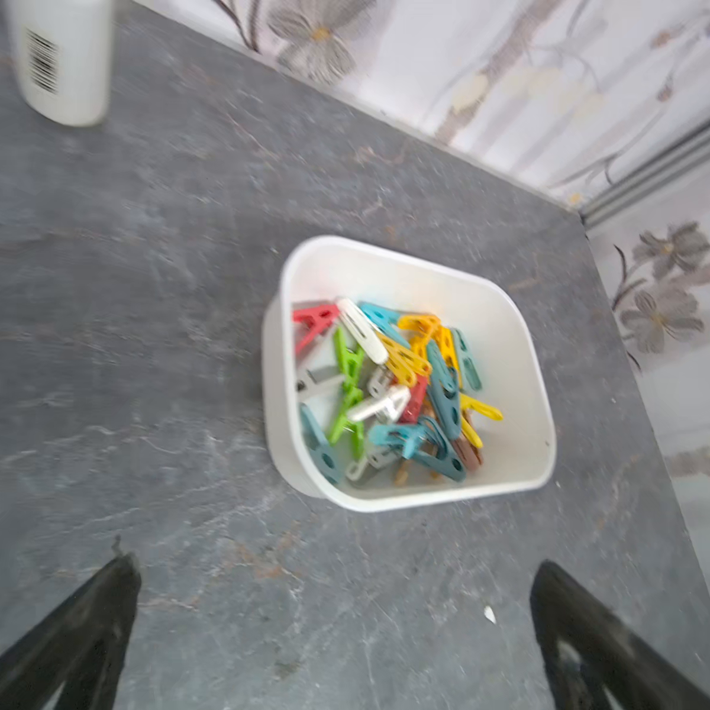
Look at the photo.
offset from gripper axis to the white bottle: Left 0.144 m, then up 0.135 m.
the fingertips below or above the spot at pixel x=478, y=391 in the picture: Below.
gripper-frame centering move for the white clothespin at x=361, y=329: Right 0.026 m, then down 0.038 m.
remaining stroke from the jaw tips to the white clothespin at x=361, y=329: 0.222 m.
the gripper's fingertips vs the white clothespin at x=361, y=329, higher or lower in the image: Lower.
